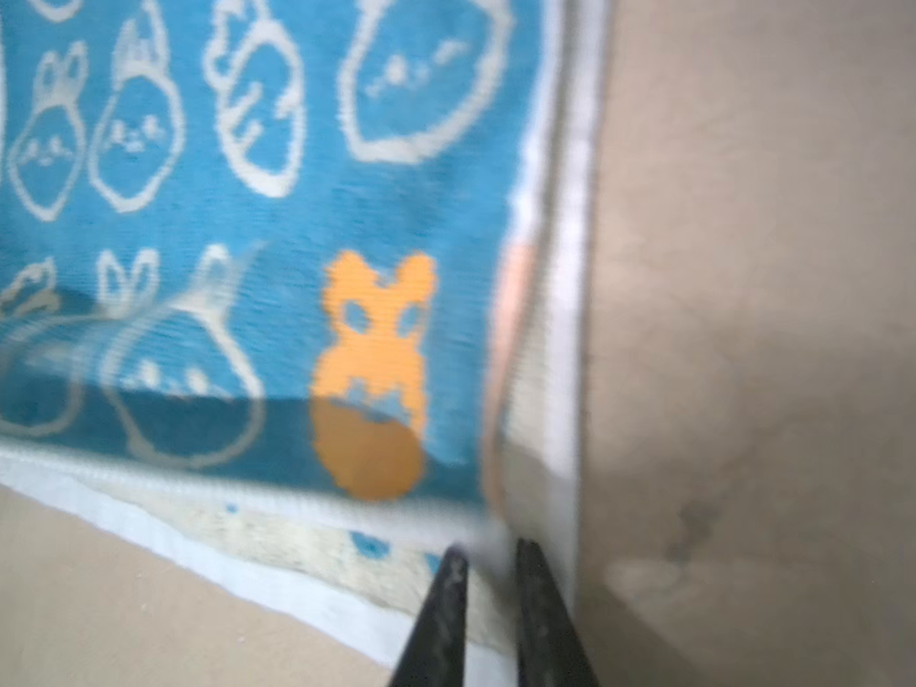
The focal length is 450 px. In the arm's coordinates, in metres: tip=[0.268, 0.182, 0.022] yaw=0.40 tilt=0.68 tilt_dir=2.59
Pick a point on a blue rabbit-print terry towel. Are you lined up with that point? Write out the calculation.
Blue rabbit-print terry towel: pixel (273, 105)
Going straight down, the gripper lands at: (494, 568)
Error right in the picture ≈ -0.063 m
Error up in the picture ≈ 0.108 m
Picture right, in the arm's axes = (cos(yaw), sin(yaw)) = (cos(0.40), sin(0.40)) = (0.921, 0.389)
Picture up, in the arm's axes = (-sin(yaw), cos(yaw)) = (-0.389, 0.921)
Move = error right × picture right + error up × picture up = -0.063 × (0.921, 0.389) + 0.108 × (-0.389, 0.921) = (-0.100, 0.075) m
New position = tip + move = (0.268, 0.182) + (-0.100, 0.075) = (0.168, 0.257) m
Length of the move = √((-0.100)² + 0.075²) = 0.125 m
Lined up (within 0.02 m)? 0.125 ≥ 0.02, so no
